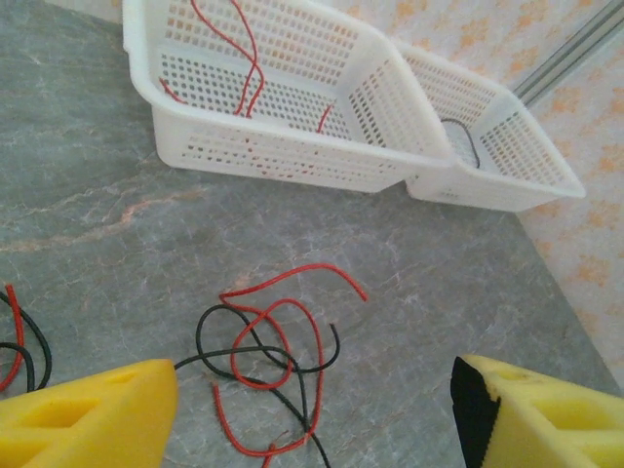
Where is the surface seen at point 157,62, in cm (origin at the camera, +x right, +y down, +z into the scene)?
(-17.2, -19.7, 43.7)

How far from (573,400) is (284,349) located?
0.28 metres

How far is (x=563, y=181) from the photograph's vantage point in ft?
2.12

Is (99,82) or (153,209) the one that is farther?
(99,82)

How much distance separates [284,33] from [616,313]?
26.47 inches

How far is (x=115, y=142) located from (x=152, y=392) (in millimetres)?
338

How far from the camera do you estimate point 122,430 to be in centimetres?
7.1

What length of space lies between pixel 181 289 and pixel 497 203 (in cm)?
50.9

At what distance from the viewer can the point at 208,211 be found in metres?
0.37

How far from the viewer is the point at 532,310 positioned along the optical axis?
0.56m

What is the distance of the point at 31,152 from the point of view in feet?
1.04

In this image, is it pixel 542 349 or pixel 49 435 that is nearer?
pixel 49 435

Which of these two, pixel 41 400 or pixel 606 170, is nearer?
pixel 41 400

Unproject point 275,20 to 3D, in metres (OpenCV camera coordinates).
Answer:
(-0.041, -0.274, 0.488)

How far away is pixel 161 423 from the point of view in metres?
0.09

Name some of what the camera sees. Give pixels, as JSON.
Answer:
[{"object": "dark strand", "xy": [471, 139]}]

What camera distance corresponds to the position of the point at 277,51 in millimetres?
517

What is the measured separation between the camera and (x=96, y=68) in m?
0.40
